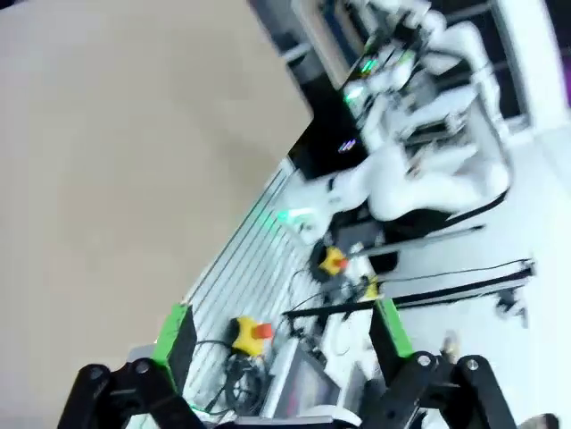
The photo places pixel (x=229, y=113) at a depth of 0.72 m.
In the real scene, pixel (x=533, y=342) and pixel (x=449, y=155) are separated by 3.12 m, point to point.
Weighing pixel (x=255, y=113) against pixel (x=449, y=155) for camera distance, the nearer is pixel (x=255, y=113).
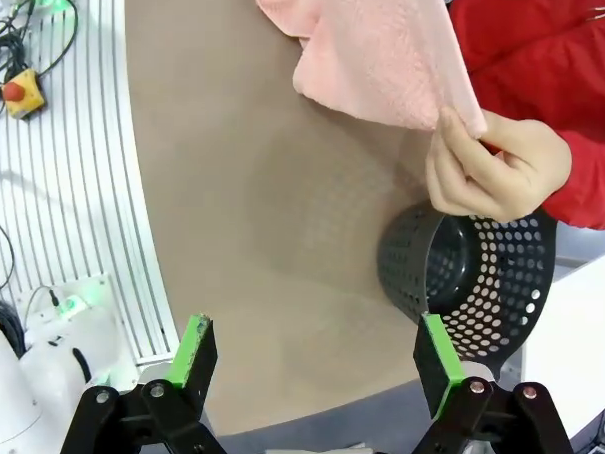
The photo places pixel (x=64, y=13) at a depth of 0.57 m.
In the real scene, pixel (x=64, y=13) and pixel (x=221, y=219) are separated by 0.62 m, point to point.
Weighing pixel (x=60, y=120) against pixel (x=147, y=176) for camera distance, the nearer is pixel (x=147, y=176).
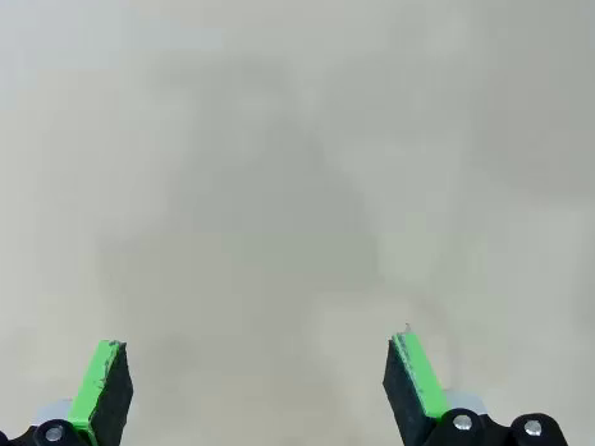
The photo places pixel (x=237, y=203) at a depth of 0.26 m.
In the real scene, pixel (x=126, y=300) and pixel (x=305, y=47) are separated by 0.18 m, point to point.
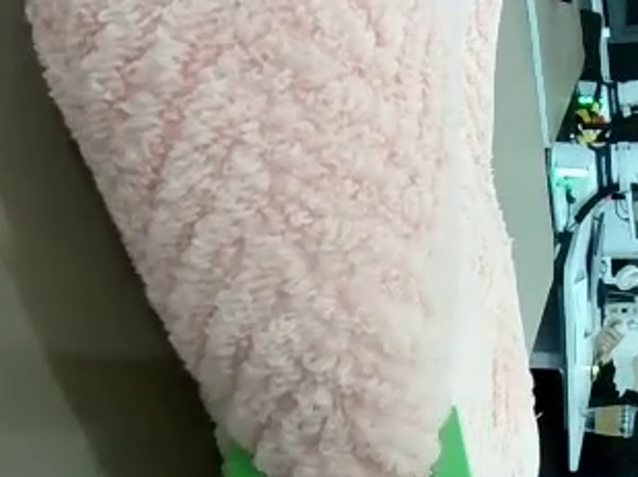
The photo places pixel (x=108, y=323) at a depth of 0.15 m.
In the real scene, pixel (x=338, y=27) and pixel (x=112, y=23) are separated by 0.03 m, point to point.
